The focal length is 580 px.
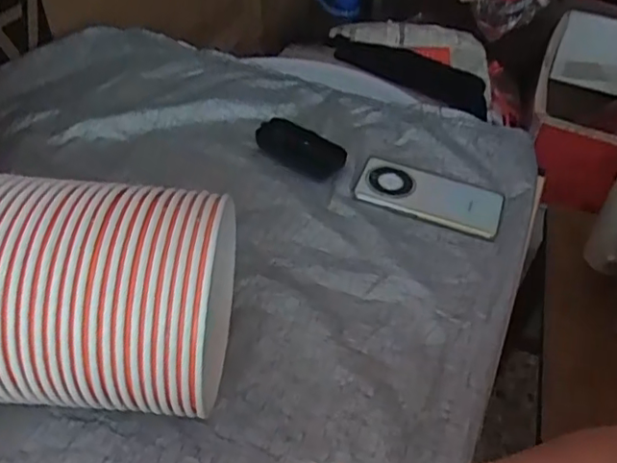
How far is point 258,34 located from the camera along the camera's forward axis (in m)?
1.36

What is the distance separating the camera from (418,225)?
0.62m

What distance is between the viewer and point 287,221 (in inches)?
23.95

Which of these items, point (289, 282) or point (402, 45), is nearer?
point (289, 282)

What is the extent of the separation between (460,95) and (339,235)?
1.975 ft

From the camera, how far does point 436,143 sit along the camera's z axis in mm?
720

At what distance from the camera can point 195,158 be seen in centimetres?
66.4

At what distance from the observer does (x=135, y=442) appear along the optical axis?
442 mm

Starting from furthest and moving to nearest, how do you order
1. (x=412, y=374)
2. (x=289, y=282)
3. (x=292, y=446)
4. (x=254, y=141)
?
(x=254, y=141), (x=289, y=282), (x=412, y=374), (x=292, y=446)

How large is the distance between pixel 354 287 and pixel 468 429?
0.16 metres

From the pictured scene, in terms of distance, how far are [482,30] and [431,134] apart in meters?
0.66

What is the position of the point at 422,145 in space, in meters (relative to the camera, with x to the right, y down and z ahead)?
(0.141, -0.106, 0.719)

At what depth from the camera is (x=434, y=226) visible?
0.63 metres

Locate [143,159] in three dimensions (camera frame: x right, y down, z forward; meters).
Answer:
(-0.182, -0.079, 0.644)

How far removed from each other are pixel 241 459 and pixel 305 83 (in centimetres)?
50.8

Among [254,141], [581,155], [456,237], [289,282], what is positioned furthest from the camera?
[581,155]

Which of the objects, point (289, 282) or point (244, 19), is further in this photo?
point (244, 19)

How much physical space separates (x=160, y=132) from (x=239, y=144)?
9.6 centimetres

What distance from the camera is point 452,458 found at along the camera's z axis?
45.3 centimetres

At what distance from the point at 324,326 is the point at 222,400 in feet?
0.37

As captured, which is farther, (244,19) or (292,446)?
(244,19)

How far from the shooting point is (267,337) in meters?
0.52

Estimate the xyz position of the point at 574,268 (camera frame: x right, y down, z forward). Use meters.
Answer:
(0.384, 0.054, 0.843)
